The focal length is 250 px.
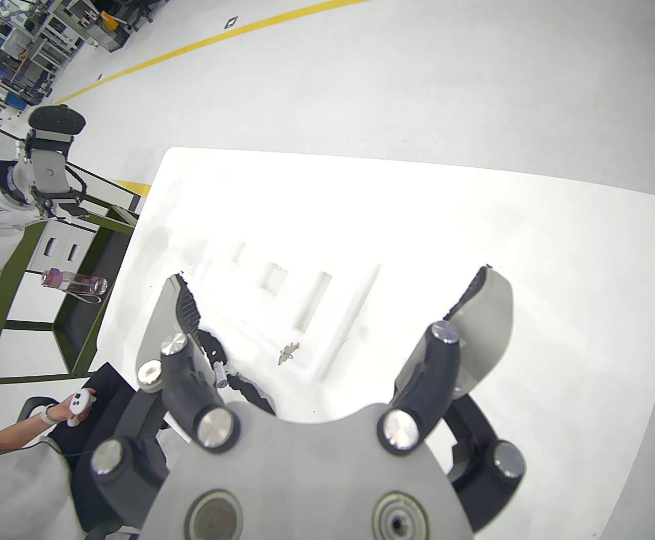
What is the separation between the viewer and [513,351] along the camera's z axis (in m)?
0.277

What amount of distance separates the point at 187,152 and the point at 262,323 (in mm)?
510

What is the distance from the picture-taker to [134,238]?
65.0cm

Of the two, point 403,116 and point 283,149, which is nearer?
point 403,116

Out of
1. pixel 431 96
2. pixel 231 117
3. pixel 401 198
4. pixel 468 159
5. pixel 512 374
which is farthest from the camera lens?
pixel 231 117

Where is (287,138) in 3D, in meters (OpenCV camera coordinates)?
(-0.146, -0.645, 1.291)

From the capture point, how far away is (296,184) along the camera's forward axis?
18.13 inches

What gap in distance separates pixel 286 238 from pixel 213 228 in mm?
207

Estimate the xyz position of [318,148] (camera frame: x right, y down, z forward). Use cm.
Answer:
(1.6, -55.0, 119.7)

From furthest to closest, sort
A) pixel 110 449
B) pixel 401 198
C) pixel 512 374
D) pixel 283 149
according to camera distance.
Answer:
pixel 283 149 > pixel 401 198 > pixel 512 374 > pixel 110 449

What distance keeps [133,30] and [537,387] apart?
4.692 meters

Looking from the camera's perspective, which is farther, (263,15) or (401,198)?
(263,15)

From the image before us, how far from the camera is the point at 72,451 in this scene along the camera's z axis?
0.608 m

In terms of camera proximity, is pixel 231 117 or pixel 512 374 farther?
pixel 231 117

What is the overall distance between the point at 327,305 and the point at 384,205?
0.179 metres

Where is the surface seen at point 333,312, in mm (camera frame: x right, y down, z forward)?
(26, 76, 352)

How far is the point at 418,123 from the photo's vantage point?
3.413 feet

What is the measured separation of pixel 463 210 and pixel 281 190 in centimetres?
31.4

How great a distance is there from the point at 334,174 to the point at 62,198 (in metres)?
0.403

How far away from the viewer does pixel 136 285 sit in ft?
1.982

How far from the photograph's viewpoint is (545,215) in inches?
11.40

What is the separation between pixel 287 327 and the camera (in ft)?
1.221

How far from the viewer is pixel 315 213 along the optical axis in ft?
1.322
